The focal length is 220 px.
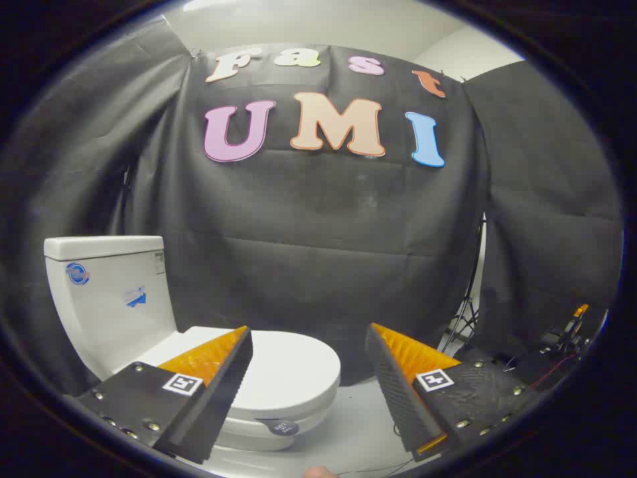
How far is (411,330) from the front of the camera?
771 millimetres

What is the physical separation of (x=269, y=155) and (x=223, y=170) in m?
0.188

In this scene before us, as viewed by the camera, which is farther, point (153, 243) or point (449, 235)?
point (449, 235)

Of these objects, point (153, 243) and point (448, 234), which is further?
point (448, 234)

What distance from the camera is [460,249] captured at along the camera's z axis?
0.773m

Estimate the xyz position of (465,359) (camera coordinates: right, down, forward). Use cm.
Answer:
(74.1, 66.7, 72.8)

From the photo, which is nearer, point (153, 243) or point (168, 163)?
point (153, 243)

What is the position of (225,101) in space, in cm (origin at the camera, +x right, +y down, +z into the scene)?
(-41.4, -73.0, 73.5)

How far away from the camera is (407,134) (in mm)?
766

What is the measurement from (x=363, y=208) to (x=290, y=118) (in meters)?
0.499

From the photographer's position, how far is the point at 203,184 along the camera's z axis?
740 mm

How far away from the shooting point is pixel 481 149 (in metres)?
0.758

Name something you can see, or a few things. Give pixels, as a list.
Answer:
- light floor [359, 431]
- tripod stand [464, 318]

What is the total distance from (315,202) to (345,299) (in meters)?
0.401

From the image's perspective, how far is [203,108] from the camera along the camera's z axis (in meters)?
0.737

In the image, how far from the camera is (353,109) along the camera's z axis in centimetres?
74.5

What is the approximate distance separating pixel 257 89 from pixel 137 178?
0.677m

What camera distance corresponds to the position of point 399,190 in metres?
0.766
